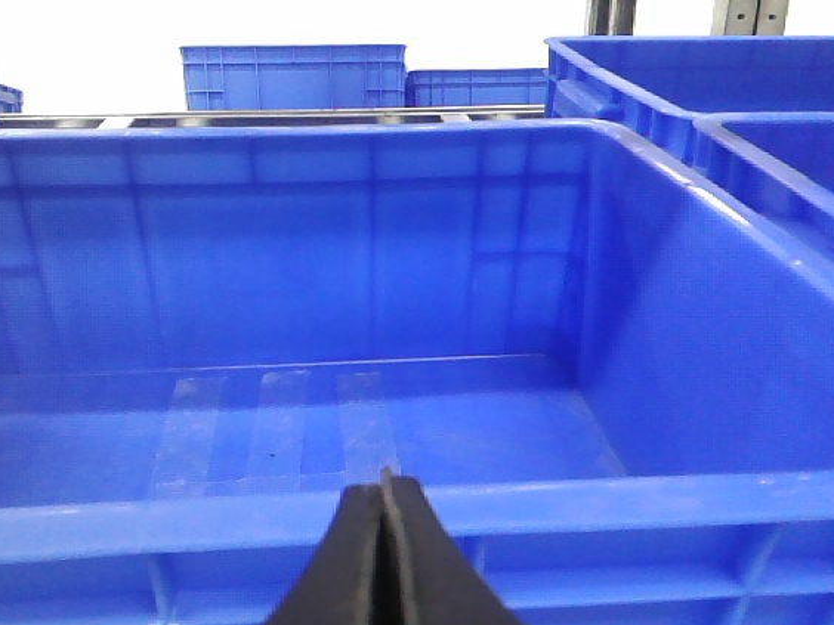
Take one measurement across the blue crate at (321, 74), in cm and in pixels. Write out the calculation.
Physical size ≈ 43.7 cm
Edges: (185, 78), (404, 76)
Size in pixels = √((404 - 185)² + (78 - 76)²) = 219 px
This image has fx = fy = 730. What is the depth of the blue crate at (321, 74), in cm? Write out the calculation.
Distance from the camera = focal length × physical size / size in pixels = 730 × 43.7 / 219 = 145.7 cm
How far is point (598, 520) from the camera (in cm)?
15.4
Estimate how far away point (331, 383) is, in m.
0.482
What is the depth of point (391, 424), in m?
0.447
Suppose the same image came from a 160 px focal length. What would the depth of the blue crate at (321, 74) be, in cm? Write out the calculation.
Distance from the camera = focal length × physical size / size in pixels = 160 × 43.7 / 219 = 31.9 cm
